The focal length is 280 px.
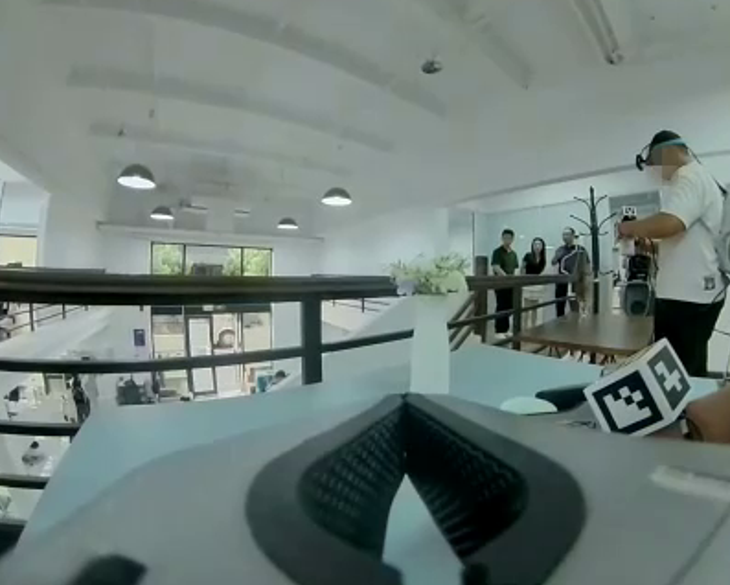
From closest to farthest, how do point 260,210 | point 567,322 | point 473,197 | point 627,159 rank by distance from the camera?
point 567,322, point 627,159, point 473,197, point 260,210

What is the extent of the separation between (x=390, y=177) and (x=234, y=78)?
3.372m

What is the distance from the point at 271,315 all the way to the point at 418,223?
14.819 ft

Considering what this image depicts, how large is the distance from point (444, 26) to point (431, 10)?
264 millimetres

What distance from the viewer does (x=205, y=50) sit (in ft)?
8.389

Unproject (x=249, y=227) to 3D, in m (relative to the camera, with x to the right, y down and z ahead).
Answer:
(-2.716, -1.474, 6.192)

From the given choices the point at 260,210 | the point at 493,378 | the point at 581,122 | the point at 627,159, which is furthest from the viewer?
the point at 260,210

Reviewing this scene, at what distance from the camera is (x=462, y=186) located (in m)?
4.001

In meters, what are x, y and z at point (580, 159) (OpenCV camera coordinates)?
(2.504, -1.551, 2.454)

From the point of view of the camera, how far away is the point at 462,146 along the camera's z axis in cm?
391.4

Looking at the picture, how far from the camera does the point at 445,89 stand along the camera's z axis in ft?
10.911

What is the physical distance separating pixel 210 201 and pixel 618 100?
7449 mm

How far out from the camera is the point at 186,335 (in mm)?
6999

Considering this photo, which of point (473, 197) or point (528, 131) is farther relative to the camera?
point (473, 197)

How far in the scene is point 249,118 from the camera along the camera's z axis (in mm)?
4060

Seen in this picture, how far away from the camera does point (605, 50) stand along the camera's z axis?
5.415ft

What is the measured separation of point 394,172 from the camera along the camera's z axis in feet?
17.405

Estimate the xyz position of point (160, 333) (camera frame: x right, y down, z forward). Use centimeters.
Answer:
(-538.7, 115.9, 663.6)

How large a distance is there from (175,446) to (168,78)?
4840 mm

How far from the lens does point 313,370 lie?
93.4 centimetres

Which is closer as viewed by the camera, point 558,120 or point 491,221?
point 558,120

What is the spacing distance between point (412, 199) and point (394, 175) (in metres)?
0.798

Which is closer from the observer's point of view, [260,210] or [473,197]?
[473,197]
